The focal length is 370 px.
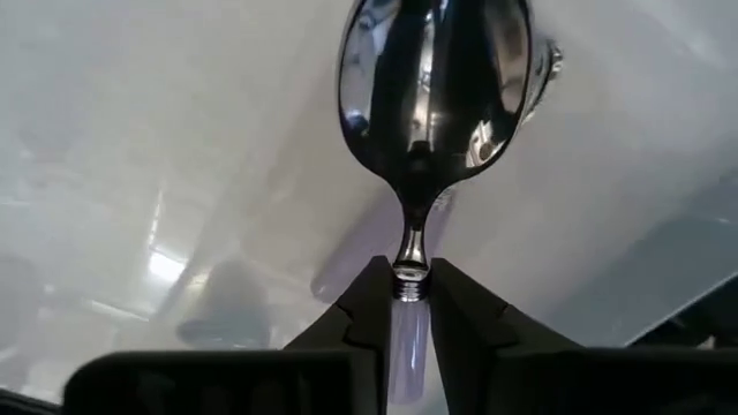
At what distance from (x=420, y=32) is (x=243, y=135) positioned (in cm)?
11.6

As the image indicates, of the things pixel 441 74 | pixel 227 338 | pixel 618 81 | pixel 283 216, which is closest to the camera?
pixel 441 74

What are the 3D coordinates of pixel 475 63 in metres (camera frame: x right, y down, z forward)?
(0.023, -0.033, 0.084)

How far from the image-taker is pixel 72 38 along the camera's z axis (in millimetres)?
153

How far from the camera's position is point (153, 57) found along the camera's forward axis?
156mm

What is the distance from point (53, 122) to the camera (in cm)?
17.2

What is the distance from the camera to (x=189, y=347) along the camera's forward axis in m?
0.249

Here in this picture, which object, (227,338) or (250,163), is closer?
(250,163)

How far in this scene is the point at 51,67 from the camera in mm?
159

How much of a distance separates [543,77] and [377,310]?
13.1 cm

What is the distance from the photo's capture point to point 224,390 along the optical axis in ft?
0.120

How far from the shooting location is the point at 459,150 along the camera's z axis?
9.0cm

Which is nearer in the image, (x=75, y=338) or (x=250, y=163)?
(x=250, y=163)

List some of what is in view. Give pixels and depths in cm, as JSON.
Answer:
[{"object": "silver spoon", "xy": [436, 80], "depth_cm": 8.5}]

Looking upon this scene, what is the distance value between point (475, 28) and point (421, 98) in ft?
0.061

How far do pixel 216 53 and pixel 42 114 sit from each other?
0.294ft

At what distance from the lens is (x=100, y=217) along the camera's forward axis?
19.8 cm

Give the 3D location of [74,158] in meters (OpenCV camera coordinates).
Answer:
(-0.145, -0.025, 0.181)
